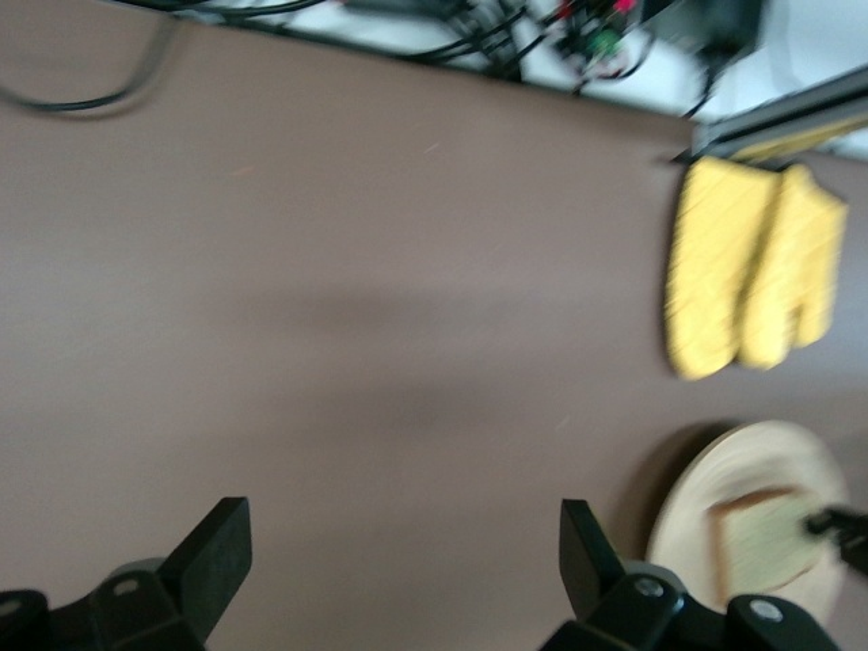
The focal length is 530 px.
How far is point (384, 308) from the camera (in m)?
0.437
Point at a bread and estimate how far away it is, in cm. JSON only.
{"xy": [764, 548], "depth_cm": 59.6}
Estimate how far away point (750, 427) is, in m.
0.571
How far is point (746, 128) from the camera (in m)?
0.532
